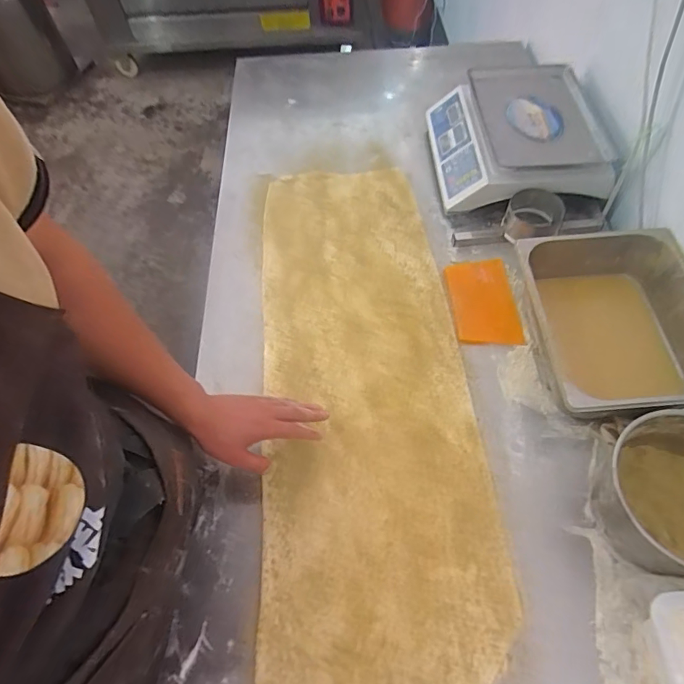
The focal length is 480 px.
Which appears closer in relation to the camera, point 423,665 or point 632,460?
point 423,665

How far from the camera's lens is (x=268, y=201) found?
1052 millimetres

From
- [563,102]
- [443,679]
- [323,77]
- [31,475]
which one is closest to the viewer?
[31,475]

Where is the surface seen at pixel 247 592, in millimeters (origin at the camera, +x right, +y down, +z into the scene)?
(-123, 332, 627)

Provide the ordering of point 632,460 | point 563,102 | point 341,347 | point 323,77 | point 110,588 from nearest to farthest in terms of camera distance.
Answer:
point 110,588 < point 632,460 < point 341,347 < point 563,102 < point 323,77

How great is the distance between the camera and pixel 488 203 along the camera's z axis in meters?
0.94

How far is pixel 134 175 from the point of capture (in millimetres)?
2516

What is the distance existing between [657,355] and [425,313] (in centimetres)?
40.0

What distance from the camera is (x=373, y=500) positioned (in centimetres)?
67.0

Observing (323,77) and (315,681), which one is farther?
(323,77)

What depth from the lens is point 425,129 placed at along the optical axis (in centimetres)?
112.4

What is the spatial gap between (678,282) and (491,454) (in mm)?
433

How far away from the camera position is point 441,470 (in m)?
0.69

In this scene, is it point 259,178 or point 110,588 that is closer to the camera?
point 110,588

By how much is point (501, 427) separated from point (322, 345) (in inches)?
12.75

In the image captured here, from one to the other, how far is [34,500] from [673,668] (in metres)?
0.62

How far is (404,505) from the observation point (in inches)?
26.18

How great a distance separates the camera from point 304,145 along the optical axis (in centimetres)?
122.5

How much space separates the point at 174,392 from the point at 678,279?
2.615ft

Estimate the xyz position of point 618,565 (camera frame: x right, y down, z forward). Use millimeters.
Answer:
(370, 296, 608)

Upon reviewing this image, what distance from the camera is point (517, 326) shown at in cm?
81.6

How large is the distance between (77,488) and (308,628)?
393 millimetres

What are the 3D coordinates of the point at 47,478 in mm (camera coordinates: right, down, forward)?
(-199, 93, 331)
